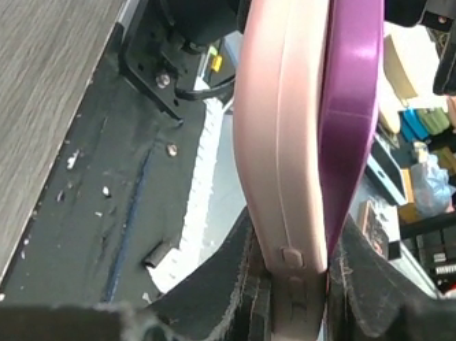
Q: What is the fingertip distance to the purple phone at (353, 44)? Reply in plain English.
A: Distance from the claw tips to the purple phone at (353, 44) is estimated at 8.1 centimetres.
Q: What lateral offset separates the pink phone case at (277, 92) from the gripper's fingertips? Reply in plain English.
A: The left/right gap between the gripper fingers and the pink phone case at (277, 92) measures 0.1 centimetres to the left.
Q: Estimate how far from the lens the pink phone case at (277, 92) is. Reply in plain English.
A: The z-distance from the camera to the pink phone case at (277, 92) is 7.1 centimetres.
